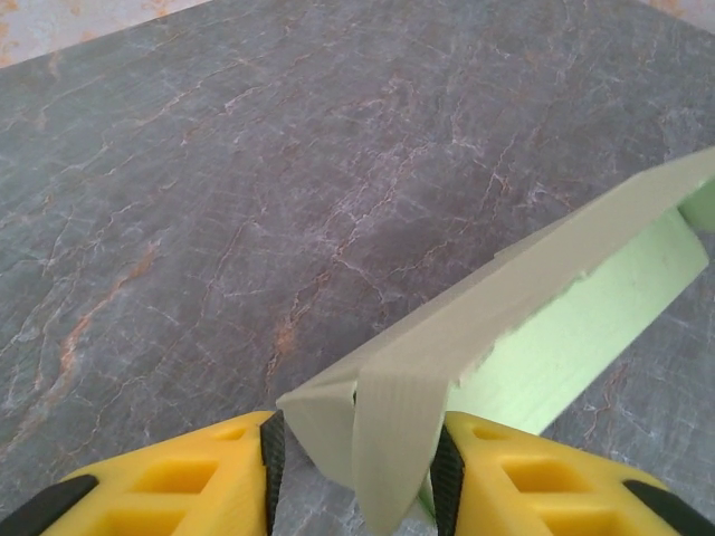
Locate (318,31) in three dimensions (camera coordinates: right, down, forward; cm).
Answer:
(-3.2, -22.8, 41.9)

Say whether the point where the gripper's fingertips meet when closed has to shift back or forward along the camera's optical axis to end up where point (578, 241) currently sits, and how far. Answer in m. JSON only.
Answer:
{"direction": "forward", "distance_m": 0.028}

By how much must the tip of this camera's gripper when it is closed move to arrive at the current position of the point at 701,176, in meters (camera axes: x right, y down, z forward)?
(0.106, -0.063, 0.040)

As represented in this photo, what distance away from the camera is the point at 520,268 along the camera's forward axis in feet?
0.390

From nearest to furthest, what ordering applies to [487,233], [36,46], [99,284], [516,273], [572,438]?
[516,273], [572,438], [99,284], [487,233], [36,46]

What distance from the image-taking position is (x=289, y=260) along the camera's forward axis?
0.272 meters

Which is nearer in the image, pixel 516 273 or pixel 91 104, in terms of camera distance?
pixel 516 273

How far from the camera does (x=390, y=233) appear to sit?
11.36 inches

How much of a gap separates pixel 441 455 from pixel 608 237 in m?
0.076

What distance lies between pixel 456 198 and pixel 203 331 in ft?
0.622

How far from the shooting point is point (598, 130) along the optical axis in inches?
14.31

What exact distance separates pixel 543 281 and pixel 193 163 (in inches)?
10.72

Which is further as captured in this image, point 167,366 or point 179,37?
point 179,37

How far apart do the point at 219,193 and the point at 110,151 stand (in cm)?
9.2

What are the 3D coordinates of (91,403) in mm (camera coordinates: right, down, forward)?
(-130, 67, 218)

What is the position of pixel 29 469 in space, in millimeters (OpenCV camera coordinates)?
(-148, 92, 200)

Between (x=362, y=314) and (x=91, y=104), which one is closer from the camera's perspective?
(x=362, y=314)

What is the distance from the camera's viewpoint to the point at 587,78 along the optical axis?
404 millimetres

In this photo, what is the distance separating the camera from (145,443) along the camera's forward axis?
209 millimetres

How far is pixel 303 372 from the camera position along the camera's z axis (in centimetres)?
23.3

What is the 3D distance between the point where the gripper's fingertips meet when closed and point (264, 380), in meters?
0.146

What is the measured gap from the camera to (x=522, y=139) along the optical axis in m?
0.350

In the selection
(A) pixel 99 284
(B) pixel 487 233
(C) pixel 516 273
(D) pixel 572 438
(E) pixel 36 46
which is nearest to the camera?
(C) pixel 516 273

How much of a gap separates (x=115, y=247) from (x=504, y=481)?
0.269m

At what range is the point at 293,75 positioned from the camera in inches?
14.87

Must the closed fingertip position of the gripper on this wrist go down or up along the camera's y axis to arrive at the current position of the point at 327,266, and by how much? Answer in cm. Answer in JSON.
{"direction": "up", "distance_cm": 3.6}

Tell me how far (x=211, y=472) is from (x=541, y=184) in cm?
31.6
